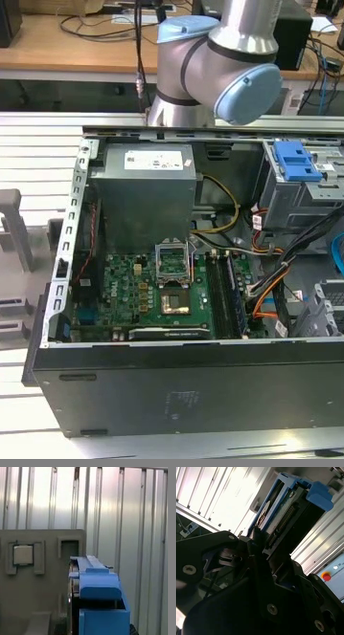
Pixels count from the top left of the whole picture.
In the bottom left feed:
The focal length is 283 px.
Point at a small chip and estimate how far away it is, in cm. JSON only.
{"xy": [22, 556], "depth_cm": 47.3}
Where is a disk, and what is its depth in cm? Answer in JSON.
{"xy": [97, 618], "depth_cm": 11.2}
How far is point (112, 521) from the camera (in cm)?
50.0
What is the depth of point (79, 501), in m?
0.499
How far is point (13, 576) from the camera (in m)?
0.481
